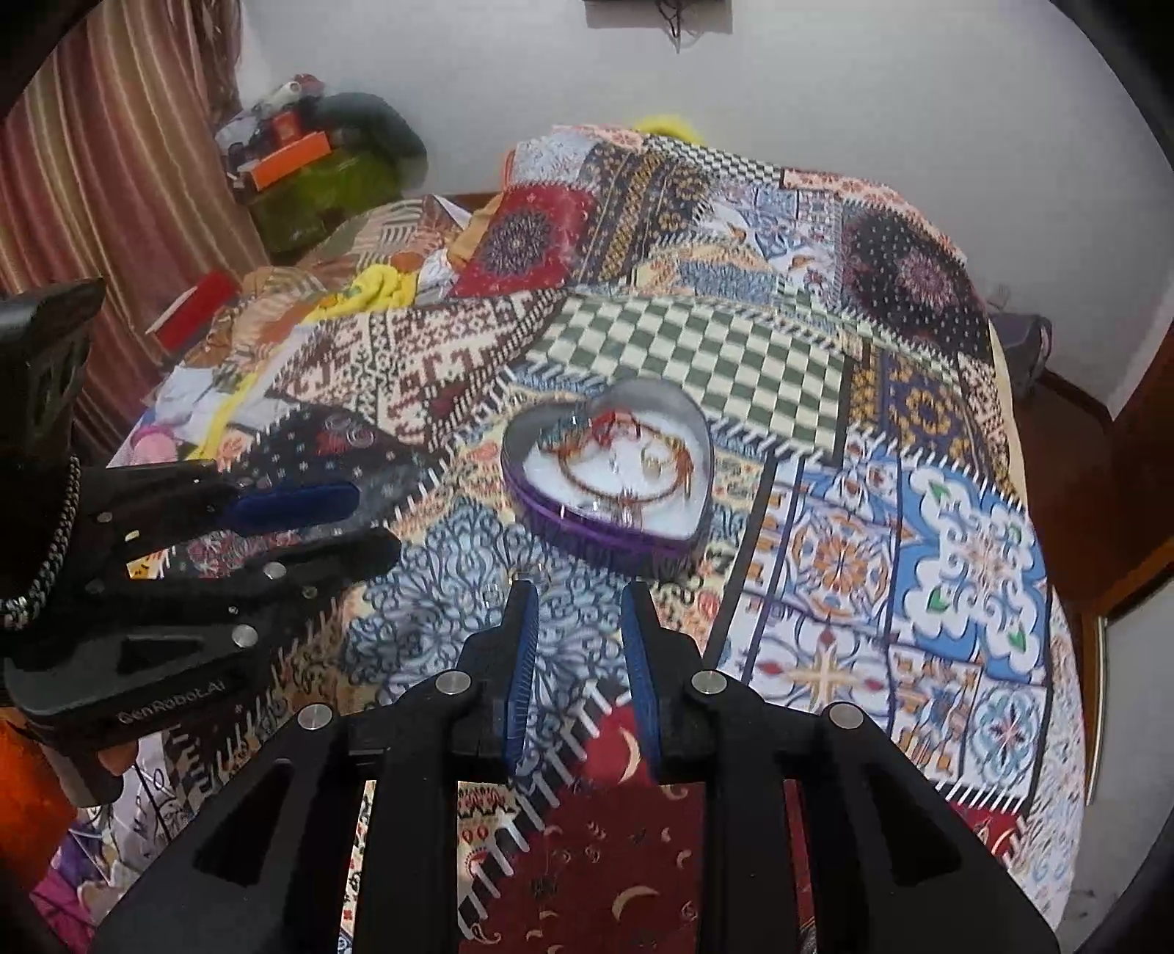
the heart box located at (629, 505) width, estimated ... 9.1 centimeters
